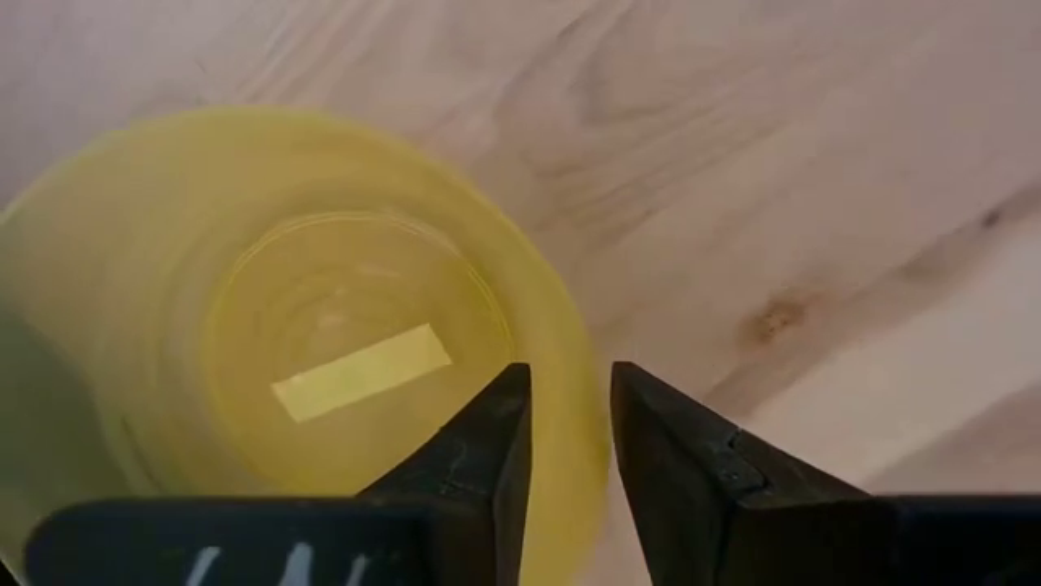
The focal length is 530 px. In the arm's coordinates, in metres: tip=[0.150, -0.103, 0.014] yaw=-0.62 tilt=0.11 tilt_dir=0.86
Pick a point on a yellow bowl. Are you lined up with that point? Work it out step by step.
Yellow bowl: pixel (293, 326)
Spot straight below the gripper: (561, 339)
Gap right in the image ≈ -0.072 m
Gap up in the image ≈ 0.004 m
Image right, in the arm's axes = (cos(yaw), sin(yaw)) = (cos(-0.62), sin(-0.62)) = (0.814, -0.581)
Image up, in the arm's axes = (-sin(yaw), cos(yaw)) = (0.581, 0.814)
Move = gap right * image right + gap up * image up = -0.072 * (0.814, -0.581) + 0.004 * (0.581, 0.814) = (-0.056, 0.045) m
Goal = tip + move = (0.150, -0.103) + (-0.056, 0.045) = (0.094, -0.058) m
Distance to move = sqrt((-0.056)^2 + 0.045^2) = 0.072 m
Lined up (within 0.02 m)? 0.072 >= 0.02, so no
